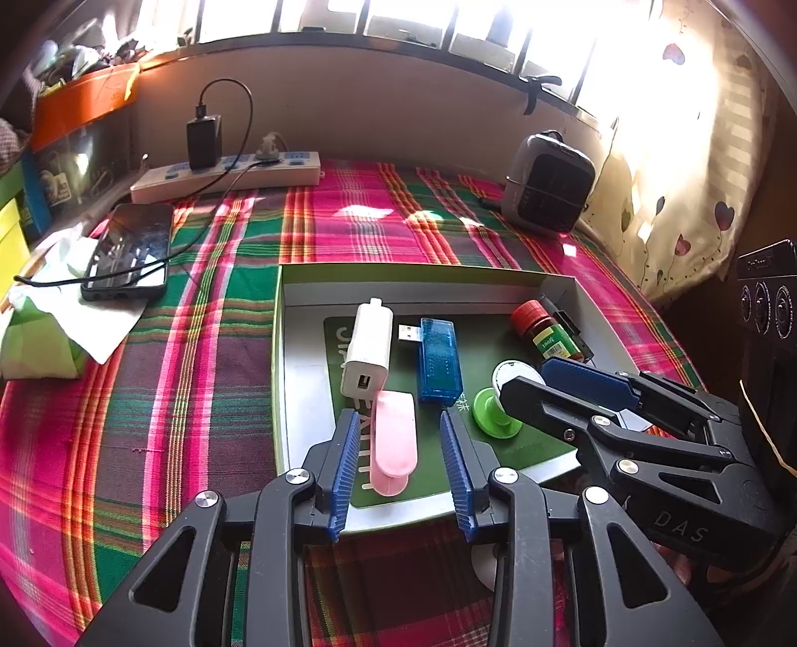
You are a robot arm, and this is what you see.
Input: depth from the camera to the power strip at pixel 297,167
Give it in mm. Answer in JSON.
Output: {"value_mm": 312}
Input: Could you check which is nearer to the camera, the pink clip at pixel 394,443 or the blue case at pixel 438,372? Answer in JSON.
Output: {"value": "pink clip"}
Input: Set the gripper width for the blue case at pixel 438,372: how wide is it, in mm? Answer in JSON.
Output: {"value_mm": 23}
